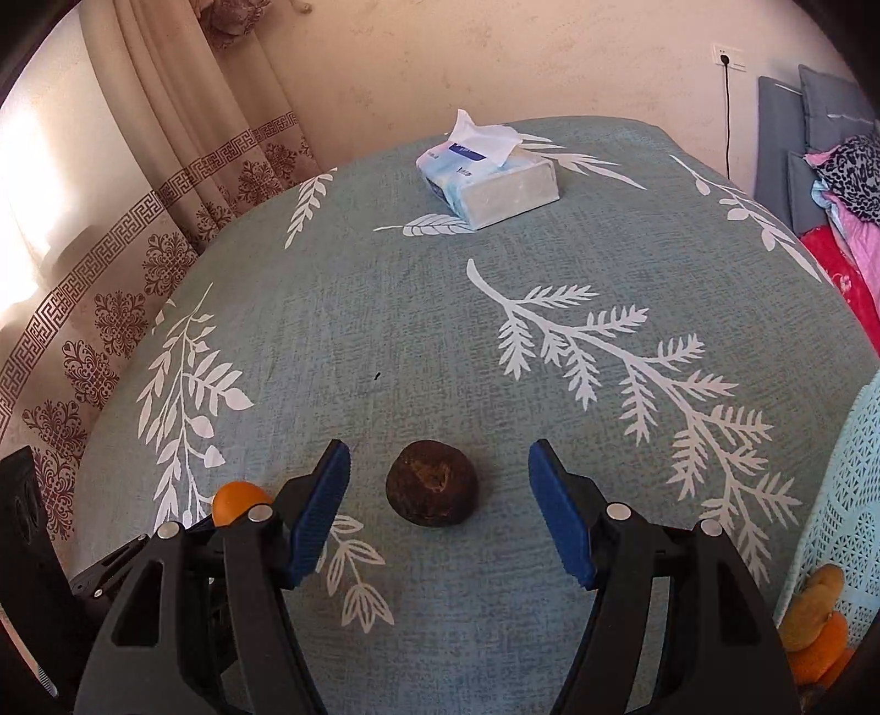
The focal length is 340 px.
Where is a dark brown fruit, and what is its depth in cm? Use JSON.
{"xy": [432, 490], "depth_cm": 13.4}
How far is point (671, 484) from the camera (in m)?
0.118
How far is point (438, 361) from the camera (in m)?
0.200
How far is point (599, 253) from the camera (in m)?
0.217
